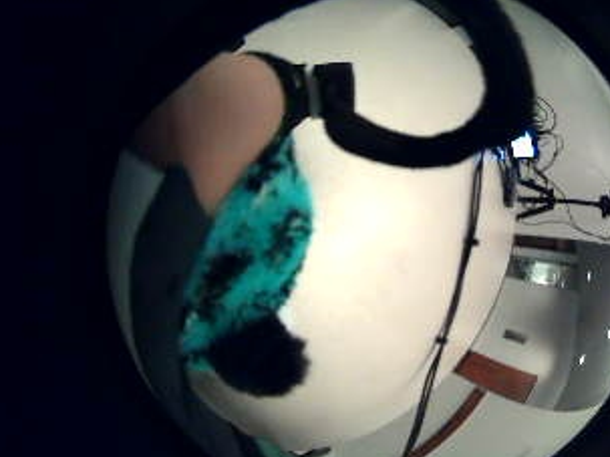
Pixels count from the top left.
range to pixel x=480, y=206 ... 121 mm
camera-to-pixel x=407, y=276 distance ... 109 mm
measured depth of pixel x=375, y=276 ... 105 mm
straight-line distance pixel x=375, y=276 to pixel x=351, y=351 ... 69 mm
range to pixel x=341, y=294 ... 103 mm
lens-to-pixel x=333, y=288 distance ... 102 mm
line length pixel x=407, y=276 to pixel x=333, y=288 ... 62 mm
pixel x=379, y=347 depth value ... 112 mm
